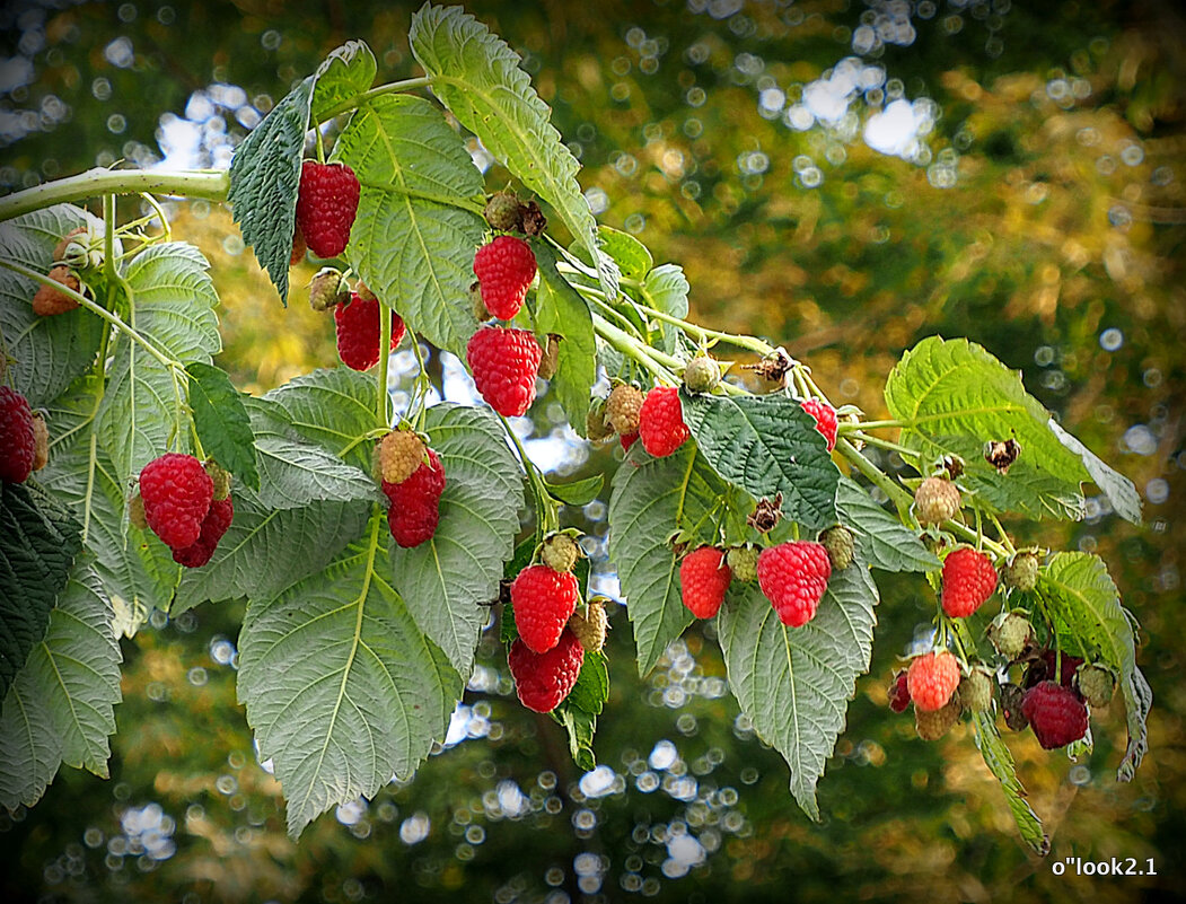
1. How far from the camera would you say the raspberry at pixel column 176, row 497 is? (Unit: cm)
~42.4cm
2. The ripe red raspberry at pixel column 326, row 207 and the green leaf at pixel column 341, row 684: distance? (Unit: cm)
~12.4cm
3. How far apart, point to point, are the spot at pixel column 263, row 198 and the raspberry at pixel column 176, row 497? (Unit: cm)
~7.2cm
4. What's the spatial distance between the spot at pixel column 569, row 339 and the spot at pixel column 1045, row 700? (Unit: cm)
~15.2cm
5. What depth does the camera see the ripe red raspberry at pixel column 326, row 207 at? (Unit: cm)
~42.5cm
6. Is the green leaf at pixel column 341, row 684 less than 30cm out from the lens?
no
7. How far back from the lens is the spot at pixel column 569, row 339? (Unit: cm)
~46.6cm
